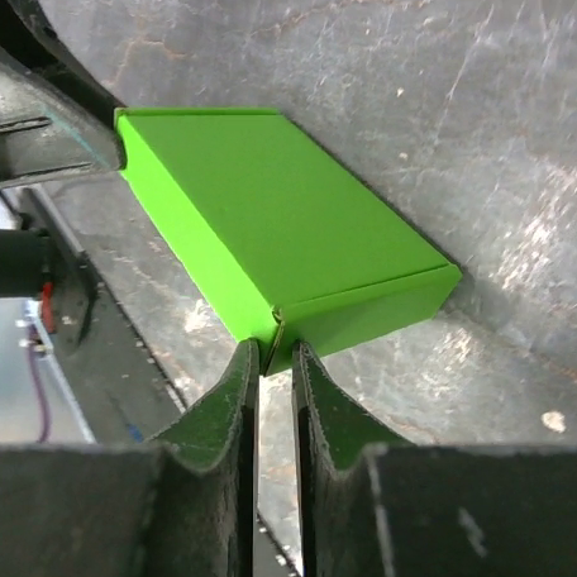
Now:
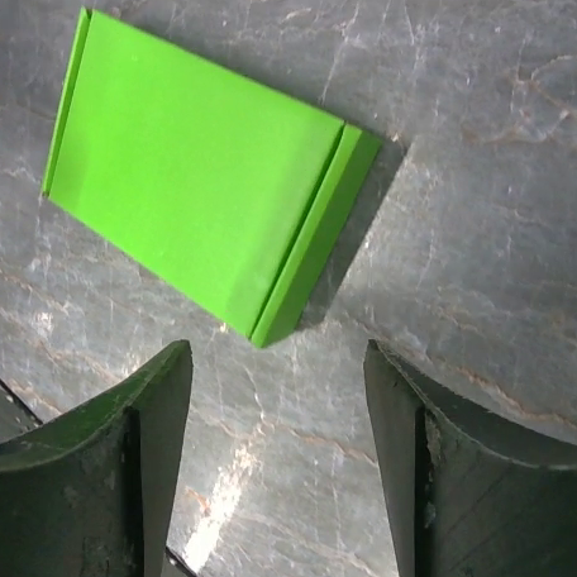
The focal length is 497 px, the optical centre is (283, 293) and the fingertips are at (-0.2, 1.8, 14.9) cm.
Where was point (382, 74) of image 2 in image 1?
[511, 70]
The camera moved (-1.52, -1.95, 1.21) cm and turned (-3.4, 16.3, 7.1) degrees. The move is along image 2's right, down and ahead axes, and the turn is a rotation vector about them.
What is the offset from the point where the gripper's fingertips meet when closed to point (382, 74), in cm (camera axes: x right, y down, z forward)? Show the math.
Match in image 1: (511, 70)
Lens distortion: small
Corrected for the turn = (511, 70) rotated by (3.4, -16.3, -7.1) degrees = (331, 35)
Disparity in x = 331 - 382 = -51 px
Pixels from centre = 331 - 283 = 48 px
Depth = (focal length * move right - pixels from centre * move ahead) / disparity = (497 * (-1.52) - 48 * 1.21) / (-51) = (-755.44 - 58.08) / (-51) = -813.52 / (-51) = 16.0 cm
Right of the camera = (x - centre x) * depth / focal length = (382 - 283) * 16.0 / 497 = 3.2 cm
Down from the camera = (y - centre y) * depth / focal length = (74 - 293) * 16.0 / 497 = -7.1 cm
Offset = (right, down, depth) - fingertips = (3.2, -7.1, 16.0) - (-0.2, 1.8, 14.9) = (3.4, -8.9, 1.1) cm
Would the fingertips close on that exact spot? no
